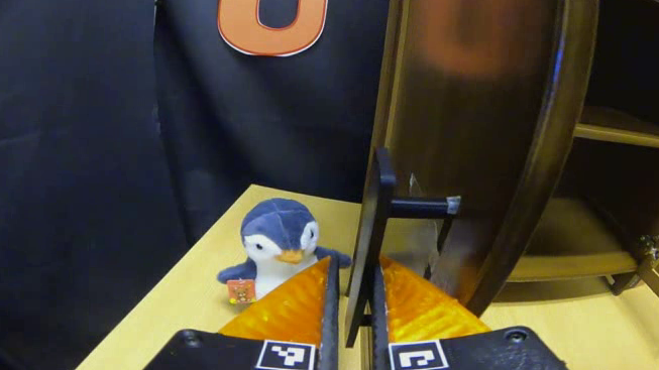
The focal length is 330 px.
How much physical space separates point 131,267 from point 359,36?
0.871 metres

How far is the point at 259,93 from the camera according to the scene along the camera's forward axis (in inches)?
28.86

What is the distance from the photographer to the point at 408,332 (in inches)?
3.40

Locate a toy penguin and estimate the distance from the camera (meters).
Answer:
[279,247], 0.367 meters

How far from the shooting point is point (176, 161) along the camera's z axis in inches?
32.77

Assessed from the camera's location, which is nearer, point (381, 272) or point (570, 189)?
point (381, 272)

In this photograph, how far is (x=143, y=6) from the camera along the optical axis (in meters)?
0.519

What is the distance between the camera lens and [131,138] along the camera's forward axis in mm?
633

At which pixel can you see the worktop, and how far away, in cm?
(172,316), 40.9 cm

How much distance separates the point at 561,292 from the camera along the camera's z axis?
47.8 cm

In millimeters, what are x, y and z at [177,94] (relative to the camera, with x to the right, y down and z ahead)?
(-399, -242, 735)

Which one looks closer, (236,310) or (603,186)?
(236,310)

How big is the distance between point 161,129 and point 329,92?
465mm

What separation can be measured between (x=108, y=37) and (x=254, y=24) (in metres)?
0.342

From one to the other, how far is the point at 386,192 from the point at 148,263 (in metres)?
0.872

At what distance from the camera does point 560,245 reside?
49.3 cm

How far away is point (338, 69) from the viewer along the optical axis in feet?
2.248

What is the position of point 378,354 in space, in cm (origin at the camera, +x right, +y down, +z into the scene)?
(1.1, 5.3, 7.6)

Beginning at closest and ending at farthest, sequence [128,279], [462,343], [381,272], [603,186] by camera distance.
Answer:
1. [462,343]
2. [381,272]
3. [603,186]
4. [128,279]
